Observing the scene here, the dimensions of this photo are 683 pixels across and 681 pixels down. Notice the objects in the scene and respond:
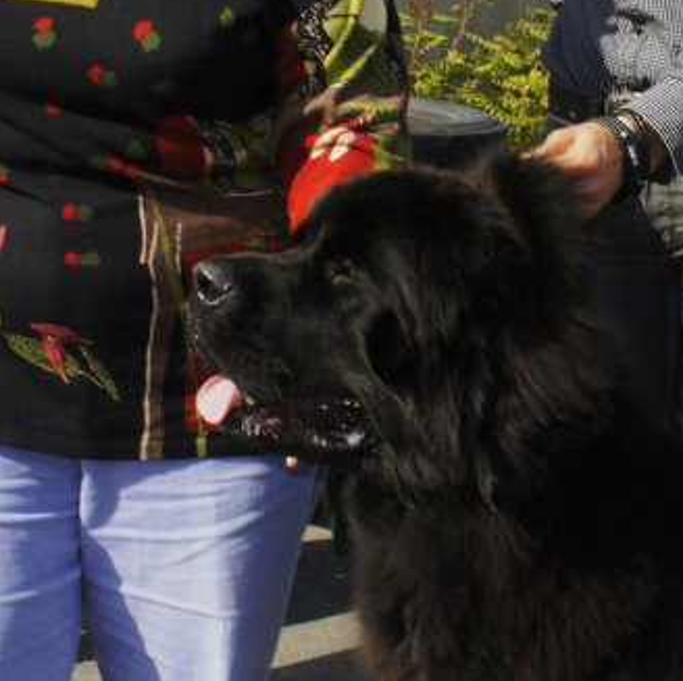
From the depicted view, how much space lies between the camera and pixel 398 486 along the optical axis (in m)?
2.38

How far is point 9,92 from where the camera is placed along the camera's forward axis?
8.36 feet

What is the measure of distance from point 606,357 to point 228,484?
0.65 metres

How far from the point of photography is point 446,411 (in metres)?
2.30

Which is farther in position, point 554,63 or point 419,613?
point 554,63

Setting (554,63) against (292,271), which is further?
(554,63)

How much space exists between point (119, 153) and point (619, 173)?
2.49 ft

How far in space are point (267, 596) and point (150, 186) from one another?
26.8 inches

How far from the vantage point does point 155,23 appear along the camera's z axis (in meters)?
2.49

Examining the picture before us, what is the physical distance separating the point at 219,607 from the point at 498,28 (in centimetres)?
745

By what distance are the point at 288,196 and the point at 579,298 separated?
1.84 ft

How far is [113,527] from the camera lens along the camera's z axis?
8.85 feet

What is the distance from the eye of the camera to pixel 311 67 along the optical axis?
8.55 feet

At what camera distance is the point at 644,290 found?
3.18 metres

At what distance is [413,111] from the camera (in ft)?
20.8

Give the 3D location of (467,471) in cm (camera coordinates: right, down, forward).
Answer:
(17, 18, 234)

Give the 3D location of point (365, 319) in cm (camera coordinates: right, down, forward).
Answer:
(3, -3, 234)

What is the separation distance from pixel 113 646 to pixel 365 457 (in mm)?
657

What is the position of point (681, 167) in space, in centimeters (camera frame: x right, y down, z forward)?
(55, -28, 274)

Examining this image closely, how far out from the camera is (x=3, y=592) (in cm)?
266
